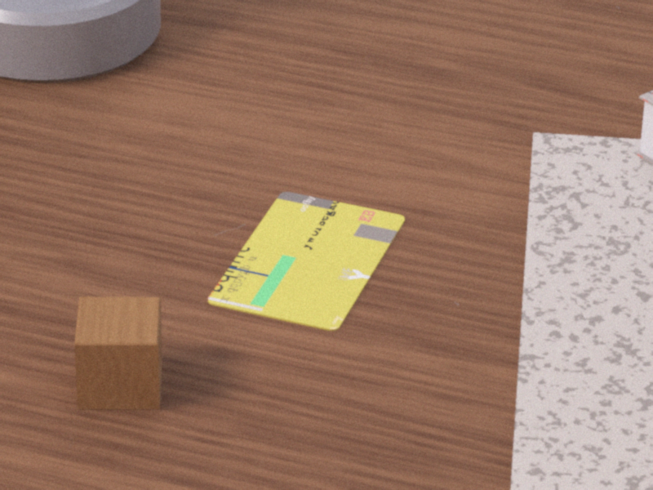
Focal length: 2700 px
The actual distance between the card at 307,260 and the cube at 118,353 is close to twelve centimetres.
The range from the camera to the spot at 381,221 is one hundred ten centimetres.
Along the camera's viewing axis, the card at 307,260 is one hundred seven centimetres out.
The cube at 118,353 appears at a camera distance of ninety-seven centimetres.
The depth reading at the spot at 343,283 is one hundred six centimetres.
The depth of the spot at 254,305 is one hundred four centimetres.
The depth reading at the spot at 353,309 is one hundred four centimetres.
